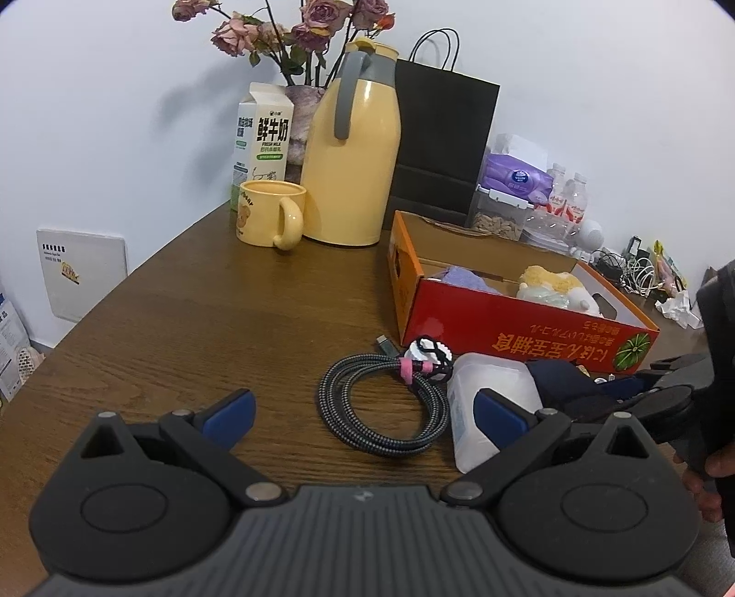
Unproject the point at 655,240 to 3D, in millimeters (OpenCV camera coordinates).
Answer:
(872, -198, 738)

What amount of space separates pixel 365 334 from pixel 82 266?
965 mm

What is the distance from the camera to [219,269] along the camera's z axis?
1.229 feet

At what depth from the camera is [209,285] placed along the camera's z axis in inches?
13.36

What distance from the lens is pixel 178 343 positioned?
25.3 centimetres

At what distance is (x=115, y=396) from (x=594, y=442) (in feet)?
0.867

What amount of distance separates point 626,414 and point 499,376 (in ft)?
0.507

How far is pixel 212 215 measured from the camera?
529mm

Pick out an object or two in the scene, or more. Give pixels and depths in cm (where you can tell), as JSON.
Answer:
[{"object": "coiled braided cable", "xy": [386, 404]}, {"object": "black paper bag", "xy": [441, 138], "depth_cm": 55.6}, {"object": "case", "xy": [565, 381], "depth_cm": 25.1}, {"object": "yellow jug", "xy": [354, 152], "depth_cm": 43.6}]

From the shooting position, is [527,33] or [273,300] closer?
[273,300]

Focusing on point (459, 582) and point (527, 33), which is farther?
point (527, 33)

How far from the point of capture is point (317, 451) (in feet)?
0.644

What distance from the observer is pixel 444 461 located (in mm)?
205

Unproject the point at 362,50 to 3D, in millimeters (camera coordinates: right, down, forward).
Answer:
(-3, -363, 388)

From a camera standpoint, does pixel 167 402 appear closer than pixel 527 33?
Yes

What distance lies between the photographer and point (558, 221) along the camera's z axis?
2.244ft

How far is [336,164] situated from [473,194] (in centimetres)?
30.0

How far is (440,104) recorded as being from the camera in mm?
526
